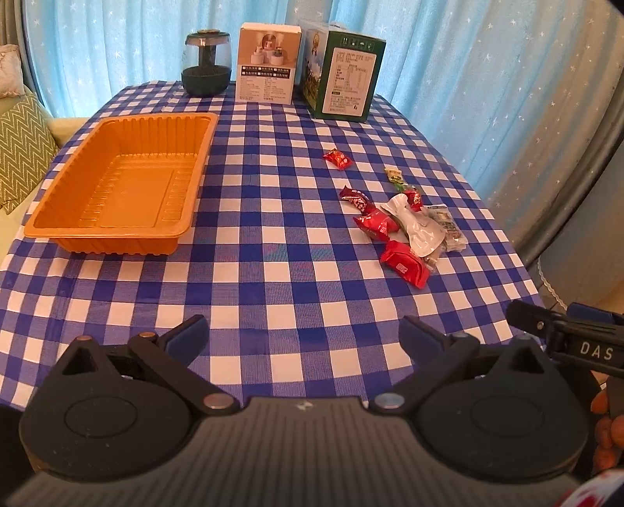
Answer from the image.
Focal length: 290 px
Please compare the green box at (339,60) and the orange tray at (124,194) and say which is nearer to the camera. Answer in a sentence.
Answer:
That's the orange tray.
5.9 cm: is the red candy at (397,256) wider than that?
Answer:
No.
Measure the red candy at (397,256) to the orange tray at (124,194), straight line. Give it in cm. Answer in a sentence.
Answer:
That's roughly 38.2 cm.
